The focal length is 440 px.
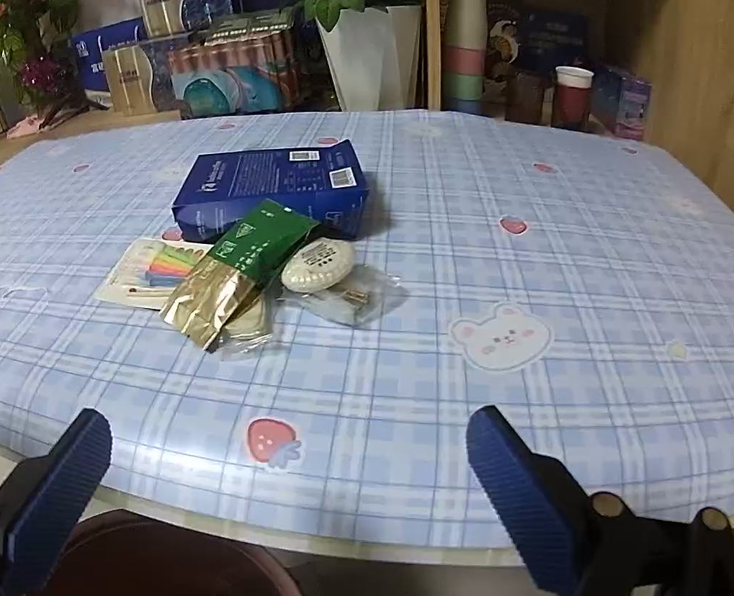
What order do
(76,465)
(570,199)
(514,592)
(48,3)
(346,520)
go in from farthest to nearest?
(48,3) → (514,592) → (570,199) → (346,520) → (76,465)

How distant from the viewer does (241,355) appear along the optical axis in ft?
0.833

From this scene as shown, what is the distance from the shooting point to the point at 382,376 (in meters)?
0.245

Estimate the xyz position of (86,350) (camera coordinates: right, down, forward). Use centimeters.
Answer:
(-18.5, 3.6, 25.1)

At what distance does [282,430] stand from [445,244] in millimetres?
202

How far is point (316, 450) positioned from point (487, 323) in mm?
136

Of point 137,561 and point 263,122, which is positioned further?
point 263,122

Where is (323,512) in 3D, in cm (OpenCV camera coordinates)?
(-1.7, 10.0, 19.1)

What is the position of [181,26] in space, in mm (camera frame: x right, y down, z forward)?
(-363, -571, 737)

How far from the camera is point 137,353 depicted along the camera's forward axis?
0.824 feet

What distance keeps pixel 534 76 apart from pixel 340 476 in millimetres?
697

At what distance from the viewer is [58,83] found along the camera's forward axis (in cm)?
85.9

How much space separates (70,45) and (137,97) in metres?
0.330

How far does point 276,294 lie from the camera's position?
0.951 feet

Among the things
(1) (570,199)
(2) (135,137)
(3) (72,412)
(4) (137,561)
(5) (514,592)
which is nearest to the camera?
(3) (72,412)

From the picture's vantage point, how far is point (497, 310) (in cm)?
28.9

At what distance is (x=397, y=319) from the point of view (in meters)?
0.282

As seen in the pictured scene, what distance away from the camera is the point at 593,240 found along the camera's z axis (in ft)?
1.184

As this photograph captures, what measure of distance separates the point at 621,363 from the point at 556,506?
21.7 cm

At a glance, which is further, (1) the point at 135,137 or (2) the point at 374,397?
(1) the point at 135,137

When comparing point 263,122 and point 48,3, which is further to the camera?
point 48,3

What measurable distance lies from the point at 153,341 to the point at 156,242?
11.5 centimetres

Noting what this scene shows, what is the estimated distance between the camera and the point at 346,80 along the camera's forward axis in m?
0.644
